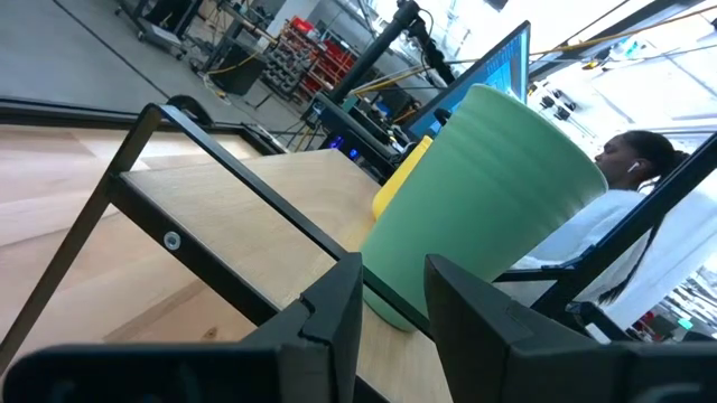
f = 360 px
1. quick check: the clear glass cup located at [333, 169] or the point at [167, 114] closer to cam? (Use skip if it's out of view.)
skip
2. What distance is the point at [288, 183] from the camera at? Report lengths in cm. Roughly is fine.
Approximately 31 centimetres.
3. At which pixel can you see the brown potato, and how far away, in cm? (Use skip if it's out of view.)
skip
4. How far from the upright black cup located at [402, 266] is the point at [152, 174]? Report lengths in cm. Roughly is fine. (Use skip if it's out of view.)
skip
5. Give me the depth of the point at [643, 228]. Report lengths in cm. Roughly is fine.
Looks like 66 centimetres.
